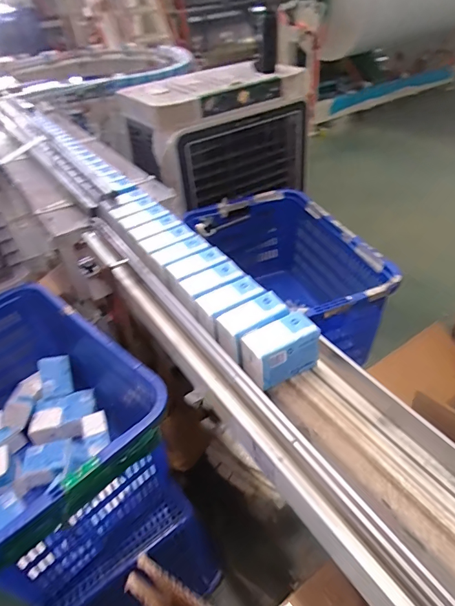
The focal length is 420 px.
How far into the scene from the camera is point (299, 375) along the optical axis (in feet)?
2.408

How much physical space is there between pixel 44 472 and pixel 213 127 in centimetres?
123.4

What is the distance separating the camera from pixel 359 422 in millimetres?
658

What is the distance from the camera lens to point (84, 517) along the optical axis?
876mm

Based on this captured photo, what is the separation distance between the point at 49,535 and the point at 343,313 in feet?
2.745

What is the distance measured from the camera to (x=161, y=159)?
1.502m

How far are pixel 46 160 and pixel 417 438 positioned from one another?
57.83 inches

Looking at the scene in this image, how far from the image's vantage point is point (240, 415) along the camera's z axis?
69.9cm

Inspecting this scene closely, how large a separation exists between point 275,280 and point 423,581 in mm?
1430

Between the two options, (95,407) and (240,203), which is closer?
(95,407)

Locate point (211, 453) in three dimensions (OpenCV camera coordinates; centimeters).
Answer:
(-5.0, 47.9, 133.0)

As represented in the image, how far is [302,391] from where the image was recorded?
711mm

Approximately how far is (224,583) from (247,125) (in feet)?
5.171

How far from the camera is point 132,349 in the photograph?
1145 mm

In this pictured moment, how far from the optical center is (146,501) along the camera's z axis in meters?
1.016

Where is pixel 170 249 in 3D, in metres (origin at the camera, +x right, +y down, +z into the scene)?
(-0.127, -0.118, 0.931)

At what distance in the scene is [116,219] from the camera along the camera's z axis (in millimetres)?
1087

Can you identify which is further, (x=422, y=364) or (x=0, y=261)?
(x=0, y=261)

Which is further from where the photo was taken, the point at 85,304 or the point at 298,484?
the point at 85,304

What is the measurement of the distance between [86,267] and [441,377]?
0.773 m

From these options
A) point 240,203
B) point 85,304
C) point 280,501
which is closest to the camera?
point 280,501

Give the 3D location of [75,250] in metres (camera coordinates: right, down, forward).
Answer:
(-0.444, -0.152, 1.223)

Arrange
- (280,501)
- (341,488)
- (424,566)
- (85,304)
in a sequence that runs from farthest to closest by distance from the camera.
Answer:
(85,304), (280,501), (341,488), (424,566)
